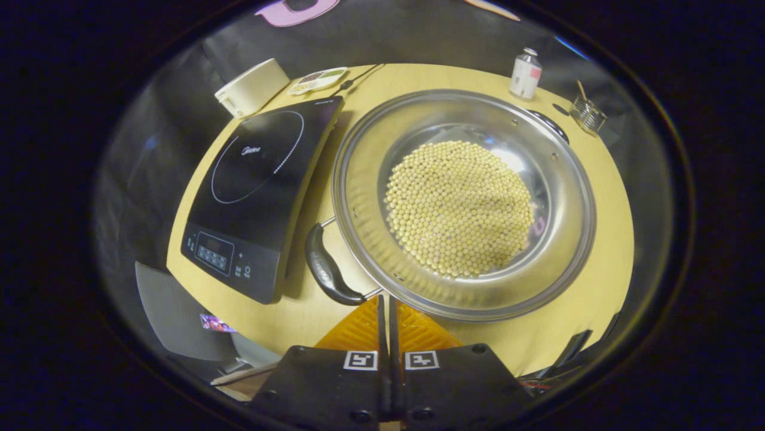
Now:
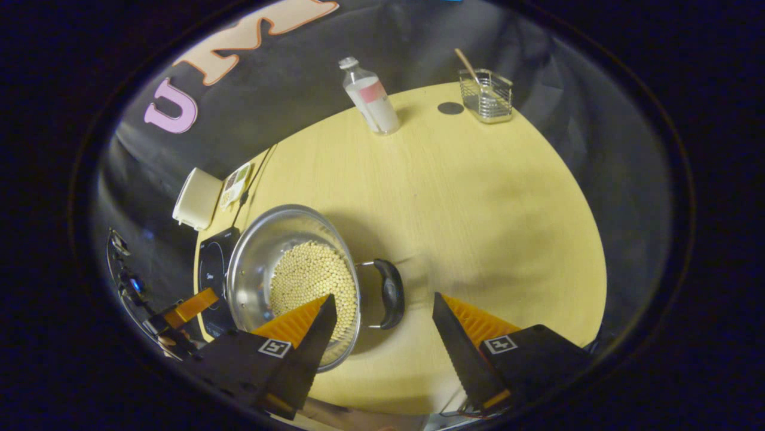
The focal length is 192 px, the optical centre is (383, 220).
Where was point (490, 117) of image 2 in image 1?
[588, 128]
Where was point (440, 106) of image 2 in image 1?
[553, 105]
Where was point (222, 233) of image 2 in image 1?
[311, 101]
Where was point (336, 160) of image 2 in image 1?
hidden
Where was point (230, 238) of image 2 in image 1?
[327, 105]
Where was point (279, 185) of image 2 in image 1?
[404, 89]
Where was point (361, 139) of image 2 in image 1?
[500, 92]
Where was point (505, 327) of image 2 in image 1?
on the gripper
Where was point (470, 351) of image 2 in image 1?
on the gripper
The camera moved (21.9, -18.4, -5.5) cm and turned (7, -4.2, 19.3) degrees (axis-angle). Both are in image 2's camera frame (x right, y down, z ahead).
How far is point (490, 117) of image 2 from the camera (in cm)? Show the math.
In image 1: (588, 128)
Lens distortion: too large to triangulate
Estimated depth ≈ 25.4 cm
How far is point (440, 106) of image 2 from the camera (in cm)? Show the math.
In image 1: (553, 105)
Lens distortion: too large to triangulate
Estimated depth ≈ 33.3 cm
